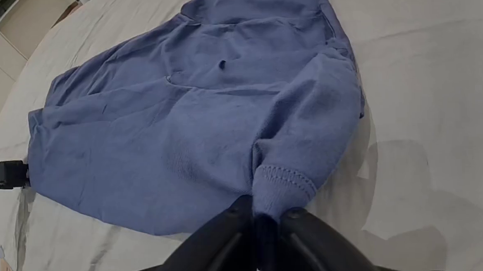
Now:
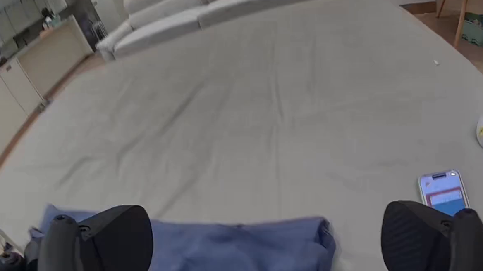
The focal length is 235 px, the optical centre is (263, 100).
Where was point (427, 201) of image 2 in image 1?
out of view
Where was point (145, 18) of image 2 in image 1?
out of view
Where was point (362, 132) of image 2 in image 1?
[449, 80]
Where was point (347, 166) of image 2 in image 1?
[437, 144]
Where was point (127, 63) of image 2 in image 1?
[97, 2]
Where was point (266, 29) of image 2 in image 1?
out of view
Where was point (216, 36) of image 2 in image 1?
out of view
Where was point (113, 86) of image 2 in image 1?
[79, 32]
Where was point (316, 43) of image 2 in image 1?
out of view
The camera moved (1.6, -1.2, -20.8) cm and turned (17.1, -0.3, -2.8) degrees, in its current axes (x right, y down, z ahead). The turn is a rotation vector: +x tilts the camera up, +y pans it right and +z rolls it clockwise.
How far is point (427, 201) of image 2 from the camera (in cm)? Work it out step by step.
Match in image 1: out of view, so can't triangulate
Estimated depth ≈ 26.1 cm
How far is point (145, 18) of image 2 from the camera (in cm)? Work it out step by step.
Match in image 1: out of view, so can't triangulate
Estimated depth ≈ 249.9 cm
